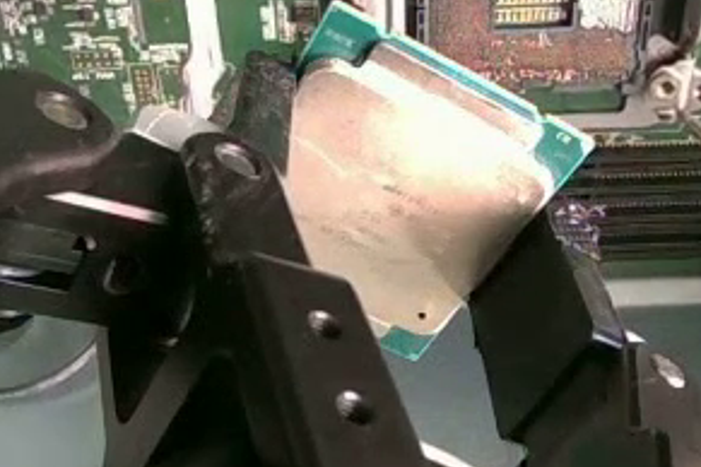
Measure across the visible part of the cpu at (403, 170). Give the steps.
True size ≈ 4.2 cm
Endpoints: (296, 80), (500, 252)
Apparent size = √((500 - 296)² + (252 - 80)²) = 267 px
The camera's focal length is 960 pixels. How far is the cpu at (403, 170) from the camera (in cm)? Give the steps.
Distance = focal length · true size / apparent size = 960 · 4.2 / 267 = 15.1 cm
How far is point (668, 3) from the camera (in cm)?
23.6
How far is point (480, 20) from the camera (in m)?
0.240
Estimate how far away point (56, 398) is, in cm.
26.3
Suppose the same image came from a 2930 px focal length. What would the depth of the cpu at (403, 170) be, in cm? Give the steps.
Distance = focal length · true size / apparent size = 2930 · 4.2 / 267 = 46.1 cm
